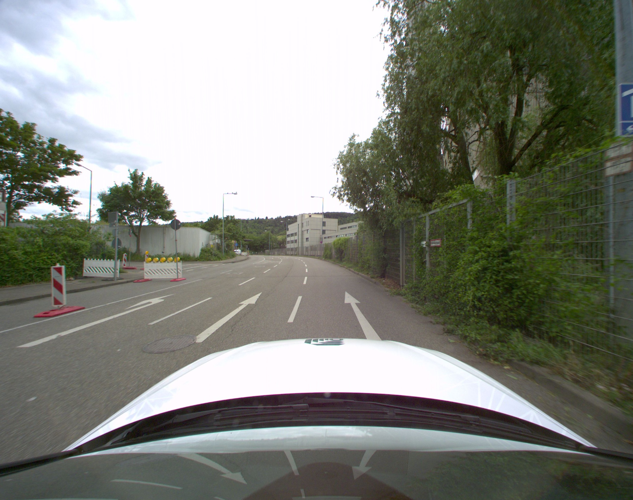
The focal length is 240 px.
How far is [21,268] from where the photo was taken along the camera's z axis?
1057cm

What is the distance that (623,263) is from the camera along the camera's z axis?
2.48m

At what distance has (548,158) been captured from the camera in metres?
3.32

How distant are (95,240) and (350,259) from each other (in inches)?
713

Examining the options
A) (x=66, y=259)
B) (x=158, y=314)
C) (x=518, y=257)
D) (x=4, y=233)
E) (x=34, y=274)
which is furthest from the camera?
(x=66, y=259)

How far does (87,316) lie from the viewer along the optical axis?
18.9ft

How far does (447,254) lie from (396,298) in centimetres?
254

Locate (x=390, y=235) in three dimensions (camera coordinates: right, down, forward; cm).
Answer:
(349, -66, 1183)

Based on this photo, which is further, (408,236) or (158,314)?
(408,236)

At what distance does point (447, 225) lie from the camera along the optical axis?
19.4 ft

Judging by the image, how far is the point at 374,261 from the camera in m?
11.7

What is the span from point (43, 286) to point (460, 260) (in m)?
15.6

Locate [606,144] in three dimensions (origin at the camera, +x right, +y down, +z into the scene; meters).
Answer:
(3.17, -1.14, 2.63)

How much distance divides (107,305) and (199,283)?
495 cm

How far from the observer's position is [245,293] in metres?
8.55

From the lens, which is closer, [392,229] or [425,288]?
[425,288]

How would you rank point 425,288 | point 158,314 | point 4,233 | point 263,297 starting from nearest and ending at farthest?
point 158,314, point 425,288, point 263,297, point 4,233

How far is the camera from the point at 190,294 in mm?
8357

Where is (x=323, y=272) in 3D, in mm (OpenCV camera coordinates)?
(216, 1645, 16845)

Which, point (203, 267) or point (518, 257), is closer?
point (518, 257)

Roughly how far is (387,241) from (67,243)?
16745mm

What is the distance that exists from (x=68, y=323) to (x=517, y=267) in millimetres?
8847

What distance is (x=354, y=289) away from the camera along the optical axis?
908 cm
